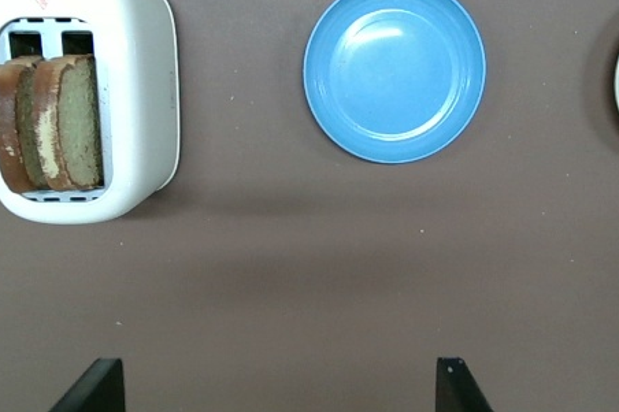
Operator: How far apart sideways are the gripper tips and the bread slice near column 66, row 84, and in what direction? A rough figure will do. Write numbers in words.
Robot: Left: seventeen centimetres.
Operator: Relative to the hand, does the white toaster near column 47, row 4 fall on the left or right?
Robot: Left.
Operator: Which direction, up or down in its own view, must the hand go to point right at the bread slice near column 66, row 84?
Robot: Up.
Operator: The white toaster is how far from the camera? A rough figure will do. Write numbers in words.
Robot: Forty-one centimetres.
